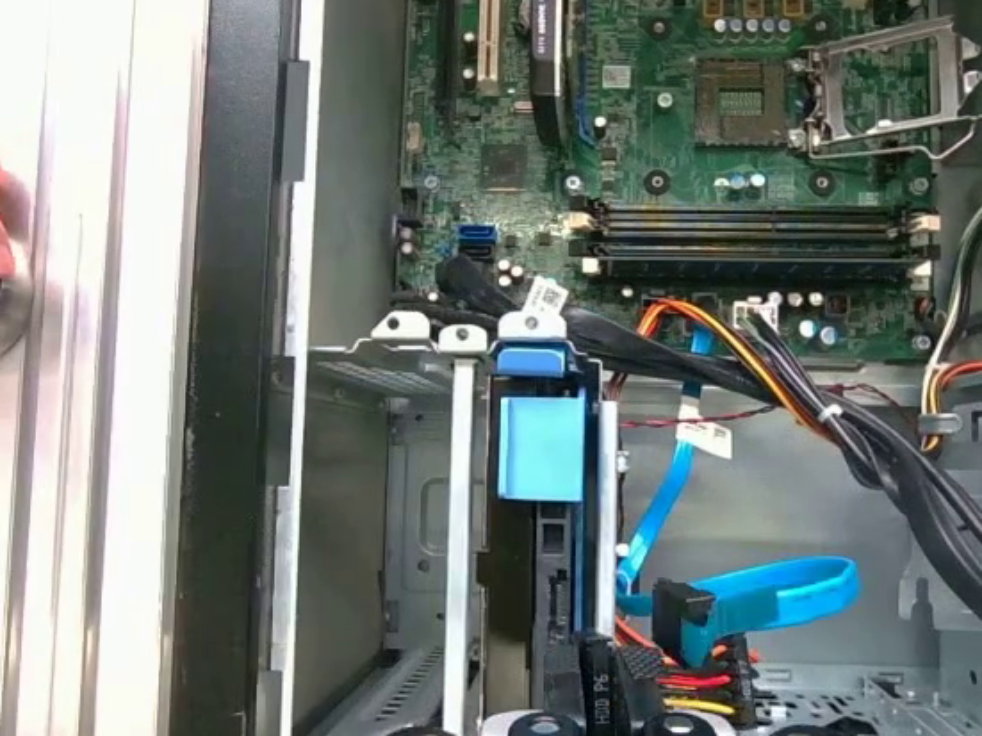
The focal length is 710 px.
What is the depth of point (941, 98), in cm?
29.8
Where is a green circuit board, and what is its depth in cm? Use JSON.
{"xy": [654, 59], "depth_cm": 32.9}
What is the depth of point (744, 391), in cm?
26.7
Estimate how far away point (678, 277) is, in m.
0.31
